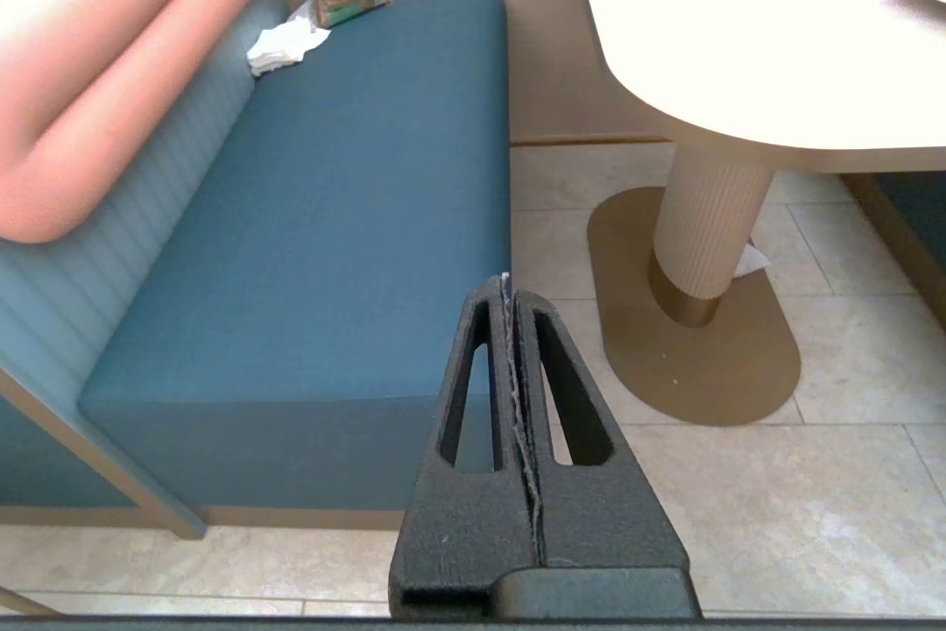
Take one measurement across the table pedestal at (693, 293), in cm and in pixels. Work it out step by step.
Actual size ≈ 48.3 cm
Edges: (674, 161), (712, 424)
Size in the image = √((712 − 674)² + (424 − 161)²) = 266 px
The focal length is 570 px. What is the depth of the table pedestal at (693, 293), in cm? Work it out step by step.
Distance from the camera = focal length × actual size ÷ size in the image = 570 × 48.3 ÷ 266 = 103.5 cm
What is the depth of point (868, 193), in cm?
134.3
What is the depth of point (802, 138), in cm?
39.1
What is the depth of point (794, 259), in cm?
127.9
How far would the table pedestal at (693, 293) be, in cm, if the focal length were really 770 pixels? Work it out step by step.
Distance from the camera = focal length × actual size ÷ size in the image = 770 × 48.3 ÷ 266 = 139.8 cm
